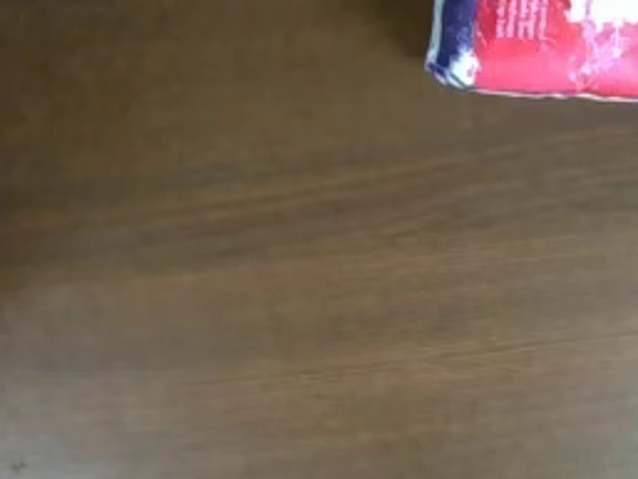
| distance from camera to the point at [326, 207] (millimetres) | 388 |
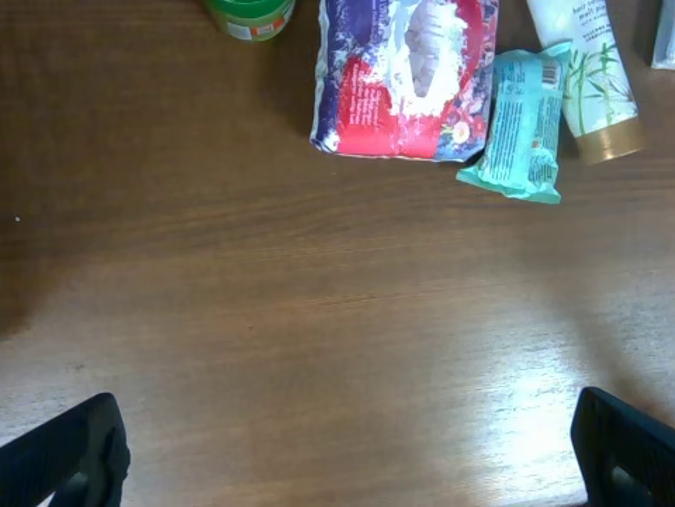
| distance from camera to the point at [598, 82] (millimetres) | 345 |
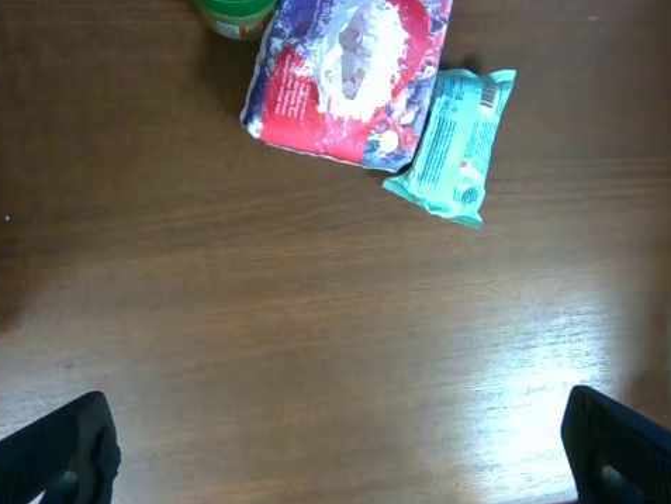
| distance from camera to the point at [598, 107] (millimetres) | 398 |
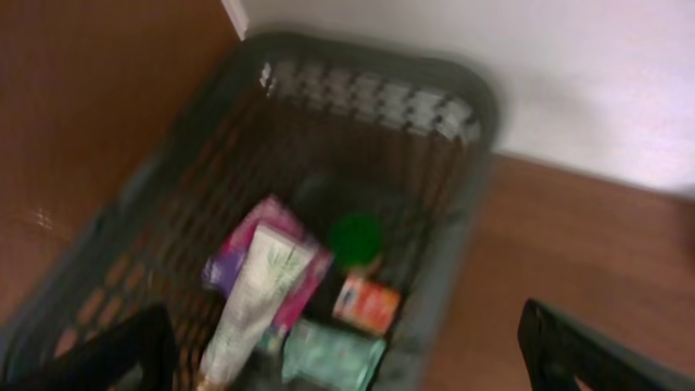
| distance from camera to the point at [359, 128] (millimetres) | 456 |
